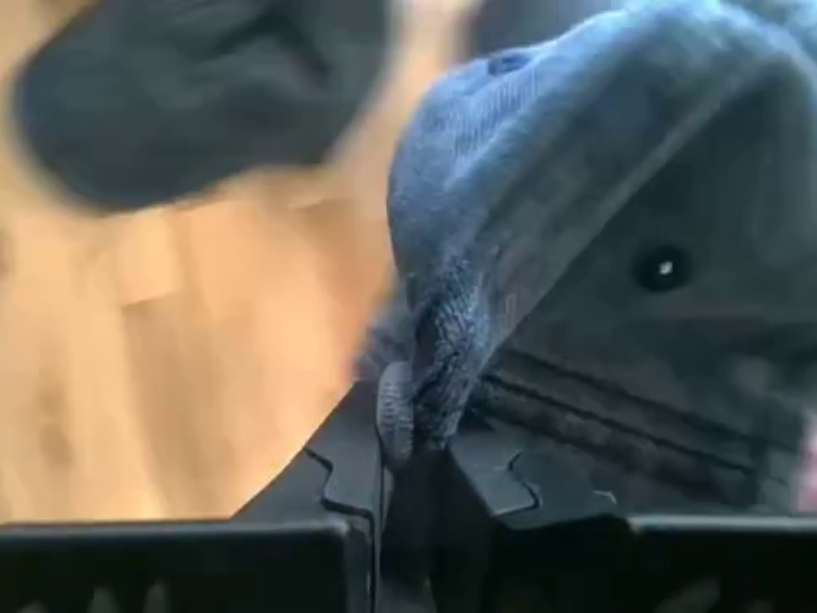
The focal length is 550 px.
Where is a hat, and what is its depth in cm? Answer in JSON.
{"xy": [177, 92], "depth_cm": 30.9}
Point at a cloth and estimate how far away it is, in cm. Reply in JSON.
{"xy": [639, 329], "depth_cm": 12.4}
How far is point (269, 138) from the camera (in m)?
0.323
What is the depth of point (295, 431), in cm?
33.8
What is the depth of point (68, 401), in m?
0.339
